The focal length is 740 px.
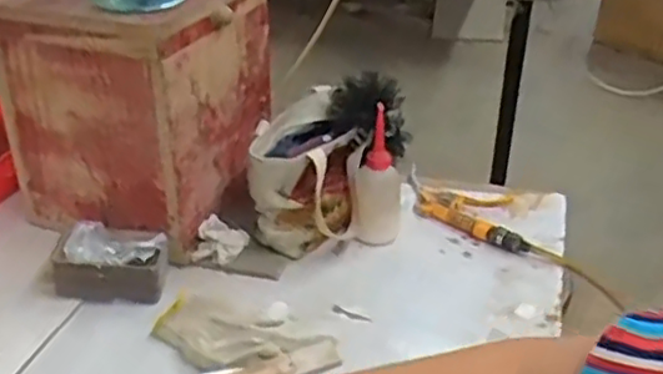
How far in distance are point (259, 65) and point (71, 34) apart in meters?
0.268

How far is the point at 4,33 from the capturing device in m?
0.846

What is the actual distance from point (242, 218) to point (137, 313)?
209 millimetres

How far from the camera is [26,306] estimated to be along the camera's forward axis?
838 millimetres

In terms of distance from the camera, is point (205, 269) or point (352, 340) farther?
point (205, 269)

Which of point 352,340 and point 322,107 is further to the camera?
point 322,107

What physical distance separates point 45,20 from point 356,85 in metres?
0.379

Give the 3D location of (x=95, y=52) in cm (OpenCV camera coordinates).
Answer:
(-25.9, -14.8, 80.3)

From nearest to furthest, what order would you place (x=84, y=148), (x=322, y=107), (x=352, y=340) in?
(x=352, y=340)
(x=84, y=148)
(x=322, y=107)

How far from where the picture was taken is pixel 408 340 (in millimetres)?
803

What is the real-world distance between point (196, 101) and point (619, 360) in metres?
0.669

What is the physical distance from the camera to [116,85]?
82.2 centimetres

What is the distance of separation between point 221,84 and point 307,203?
184 millimetres

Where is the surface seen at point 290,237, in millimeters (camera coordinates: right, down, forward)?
(-52, 63, 924)

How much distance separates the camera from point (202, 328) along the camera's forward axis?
0.784 m

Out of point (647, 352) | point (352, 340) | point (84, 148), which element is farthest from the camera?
point (84, 148)

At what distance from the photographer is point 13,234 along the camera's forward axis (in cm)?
95.9

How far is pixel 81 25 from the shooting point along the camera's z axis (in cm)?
79.6

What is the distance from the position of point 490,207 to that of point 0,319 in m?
0.631

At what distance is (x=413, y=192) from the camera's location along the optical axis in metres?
1.065

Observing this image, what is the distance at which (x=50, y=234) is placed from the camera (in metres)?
0.954

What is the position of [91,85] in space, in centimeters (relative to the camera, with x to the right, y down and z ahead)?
(-27.2, -11.5, 82.7)

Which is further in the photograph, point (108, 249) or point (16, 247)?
point (16, 247)
